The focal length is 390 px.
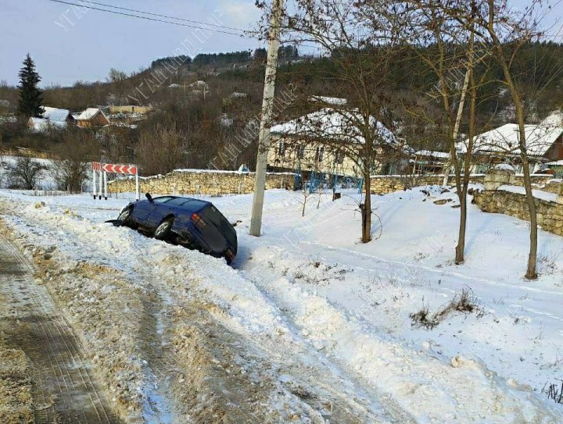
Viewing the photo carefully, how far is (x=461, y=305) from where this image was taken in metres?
5.87

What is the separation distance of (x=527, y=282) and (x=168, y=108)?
61.0 m

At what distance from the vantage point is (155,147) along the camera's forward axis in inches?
1400

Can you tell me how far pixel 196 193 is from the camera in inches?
1120

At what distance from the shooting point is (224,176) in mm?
28562

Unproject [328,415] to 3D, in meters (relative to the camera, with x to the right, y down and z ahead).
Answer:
(0.39, 1.70, 3.27)

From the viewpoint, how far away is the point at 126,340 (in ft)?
13.4

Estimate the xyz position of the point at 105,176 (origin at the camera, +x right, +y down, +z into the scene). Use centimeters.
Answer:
(-898, -179, 2003)

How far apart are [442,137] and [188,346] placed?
290 inches

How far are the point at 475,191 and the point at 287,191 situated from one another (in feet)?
44.2

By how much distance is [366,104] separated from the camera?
10266 millimetres

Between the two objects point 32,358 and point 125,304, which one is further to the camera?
point 125,304

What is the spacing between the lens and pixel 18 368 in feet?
11.4

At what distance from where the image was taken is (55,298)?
5.18 m

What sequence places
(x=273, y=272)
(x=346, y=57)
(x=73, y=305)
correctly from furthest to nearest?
(x=346, y=57)
(x=273, y=272)
(x=73, y=305)

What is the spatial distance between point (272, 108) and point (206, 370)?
8085 mm

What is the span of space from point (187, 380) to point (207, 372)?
20cm

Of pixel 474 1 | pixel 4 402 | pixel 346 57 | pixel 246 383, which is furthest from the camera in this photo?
pixel 346 57

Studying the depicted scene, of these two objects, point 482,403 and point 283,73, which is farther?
point 283,73

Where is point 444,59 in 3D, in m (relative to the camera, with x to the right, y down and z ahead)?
(3.20, -3.00, 7.73)

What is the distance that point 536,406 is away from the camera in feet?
11.3

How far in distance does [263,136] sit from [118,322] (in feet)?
23.5

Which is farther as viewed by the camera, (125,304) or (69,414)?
(125,304)
